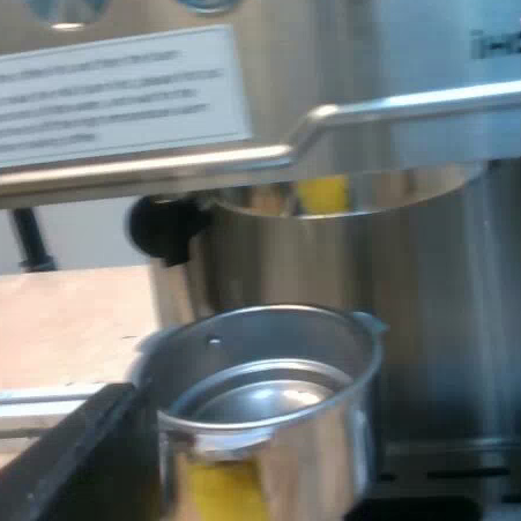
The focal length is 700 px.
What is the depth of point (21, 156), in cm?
16.6
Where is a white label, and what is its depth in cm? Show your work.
Location: (104, 94)
Edge pixels: (93, 42), (109, 160)
Span in pixels = sqrt((109 - 93)^2 + (160 - 42)^2) = 119 px
Physical span: about 2.6 cm
Distance from the camera = focal length * physical span / span in pixels = 700 * 2.6 / 119 = 15.3 cm
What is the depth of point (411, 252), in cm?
29.6
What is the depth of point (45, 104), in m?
0.160
